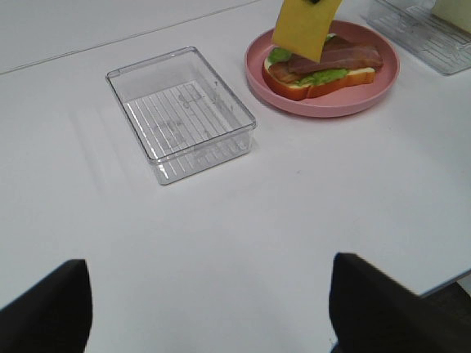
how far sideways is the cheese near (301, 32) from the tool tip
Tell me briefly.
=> It's 121 mm right.
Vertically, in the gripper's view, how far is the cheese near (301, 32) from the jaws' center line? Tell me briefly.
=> Offset is 63 mm up.
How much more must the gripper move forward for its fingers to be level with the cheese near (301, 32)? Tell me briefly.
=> 426 mm along the approach axis.
